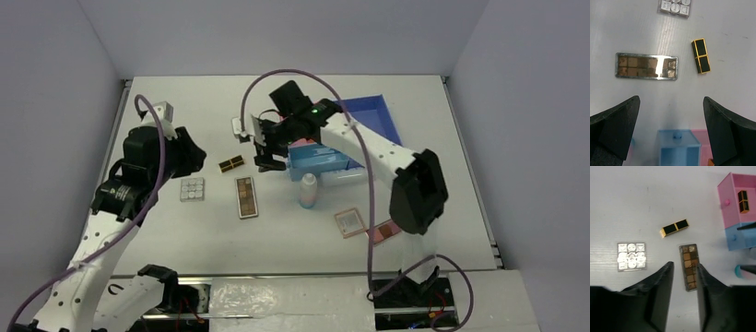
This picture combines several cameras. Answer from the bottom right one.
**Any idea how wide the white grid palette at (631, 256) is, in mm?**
65 mm.

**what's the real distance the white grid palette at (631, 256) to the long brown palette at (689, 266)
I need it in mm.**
155 mm.

